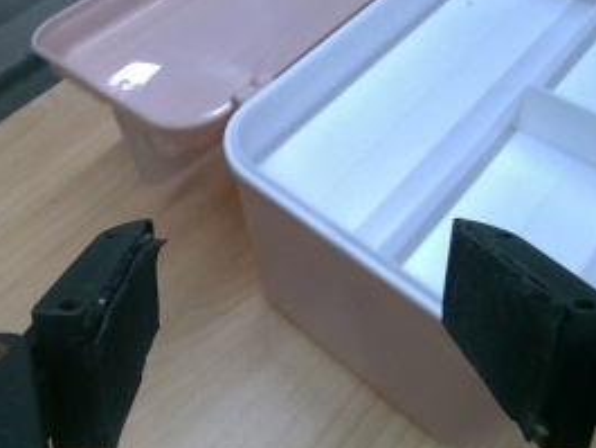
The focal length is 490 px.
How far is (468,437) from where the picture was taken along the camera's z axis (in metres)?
0.223

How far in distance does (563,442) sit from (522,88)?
0.174 meters

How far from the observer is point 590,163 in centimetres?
21.1

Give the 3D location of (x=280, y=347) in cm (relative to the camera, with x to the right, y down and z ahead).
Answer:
(-1.1, 7.0, 27.6)

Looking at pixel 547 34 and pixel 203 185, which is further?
pixel 203 185

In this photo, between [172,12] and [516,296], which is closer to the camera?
[516,296]

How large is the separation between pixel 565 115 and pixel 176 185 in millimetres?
233

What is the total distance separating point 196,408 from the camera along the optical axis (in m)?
0.257

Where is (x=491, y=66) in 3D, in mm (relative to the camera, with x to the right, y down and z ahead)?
(93, -76, 245)

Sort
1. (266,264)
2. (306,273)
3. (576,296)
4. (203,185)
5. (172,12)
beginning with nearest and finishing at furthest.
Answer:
(576,296), (306,273), (266,264), (172,12), (203,185)

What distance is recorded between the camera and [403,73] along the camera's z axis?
0.242 meters

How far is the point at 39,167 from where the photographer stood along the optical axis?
0.344 meters

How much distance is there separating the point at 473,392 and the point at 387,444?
0.089 metres

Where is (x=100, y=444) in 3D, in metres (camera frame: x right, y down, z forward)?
(-0.029, 0.033, 0.069)

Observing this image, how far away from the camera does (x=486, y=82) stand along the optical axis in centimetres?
23.9

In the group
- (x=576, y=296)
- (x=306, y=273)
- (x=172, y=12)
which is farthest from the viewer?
(x=172, y=12)

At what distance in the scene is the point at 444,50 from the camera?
25.1 cm

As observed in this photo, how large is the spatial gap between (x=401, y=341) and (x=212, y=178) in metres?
0.197

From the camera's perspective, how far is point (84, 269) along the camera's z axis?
0.251ft

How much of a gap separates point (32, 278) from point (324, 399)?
196 mm

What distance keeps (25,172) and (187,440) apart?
0.228 meters

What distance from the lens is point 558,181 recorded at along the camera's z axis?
208mm

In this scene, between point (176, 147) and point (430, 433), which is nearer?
point (176, 147)
